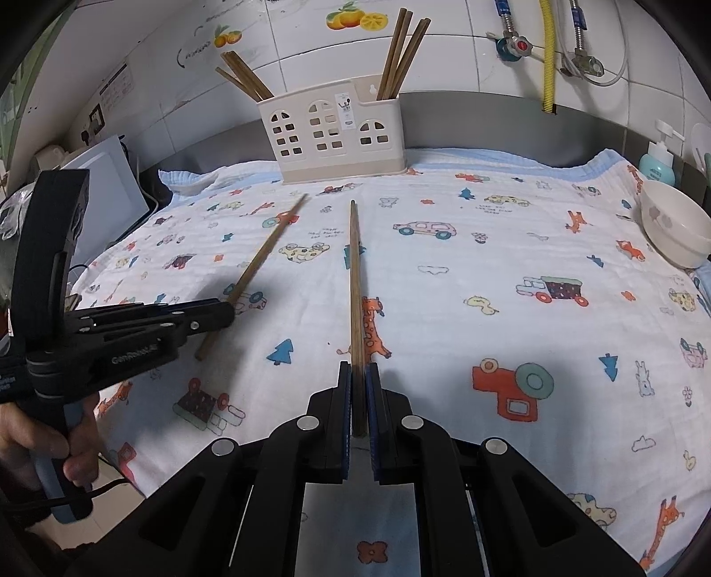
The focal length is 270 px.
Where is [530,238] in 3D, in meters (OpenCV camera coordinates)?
(0.152, -0.055, 0.198)

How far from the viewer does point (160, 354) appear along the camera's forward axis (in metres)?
0.101

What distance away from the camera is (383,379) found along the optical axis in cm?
13.6

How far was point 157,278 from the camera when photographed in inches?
10.40

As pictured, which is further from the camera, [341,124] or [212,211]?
[212,211]

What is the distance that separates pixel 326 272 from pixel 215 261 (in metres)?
0.135

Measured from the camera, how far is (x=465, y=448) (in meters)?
0.071

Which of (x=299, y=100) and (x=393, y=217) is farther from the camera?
(x=299, y=100)

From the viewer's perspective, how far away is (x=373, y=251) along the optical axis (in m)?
0.216

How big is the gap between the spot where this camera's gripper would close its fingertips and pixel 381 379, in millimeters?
15

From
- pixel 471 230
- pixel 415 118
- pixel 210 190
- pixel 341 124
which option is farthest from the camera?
pixel 210 190

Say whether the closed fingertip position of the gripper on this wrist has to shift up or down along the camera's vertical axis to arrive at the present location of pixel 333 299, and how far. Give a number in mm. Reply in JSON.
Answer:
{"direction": "up", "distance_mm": 38}

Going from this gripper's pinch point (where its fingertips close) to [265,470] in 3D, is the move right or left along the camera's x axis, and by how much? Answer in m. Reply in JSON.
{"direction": "left", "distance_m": 0.024}

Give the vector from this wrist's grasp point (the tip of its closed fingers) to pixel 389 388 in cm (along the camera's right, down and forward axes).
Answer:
(1.7, 0.7, 0.3)

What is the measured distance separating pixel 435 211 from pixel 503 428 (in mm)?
208

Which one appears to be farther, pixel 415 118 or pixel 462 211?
pixel 415 118

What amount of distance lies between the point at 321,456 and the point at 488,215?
0.813ft

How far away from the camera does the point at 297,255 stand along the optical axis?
0.232 meters

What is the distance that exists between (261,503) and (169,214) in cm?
58.8

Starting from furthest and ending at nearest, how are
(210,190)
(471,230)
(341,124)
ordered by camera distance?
1. (210,190)
2. (341,124)
3. (471,230)

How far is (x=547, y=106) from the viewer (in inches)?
10.67

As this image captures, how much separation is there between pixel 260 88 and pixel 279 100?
0.034m

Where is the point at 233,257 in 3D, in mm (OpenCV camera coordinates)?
(-122, -45, 255)

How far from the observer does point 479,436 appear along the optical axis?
0.341ft

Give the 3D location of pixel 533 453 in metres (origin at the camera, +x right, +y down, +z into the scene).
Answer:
(0.081, 0.069, 0.090)

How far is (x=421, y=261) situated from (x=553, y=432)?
0.480 ft

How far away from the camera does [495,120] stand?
0.326m
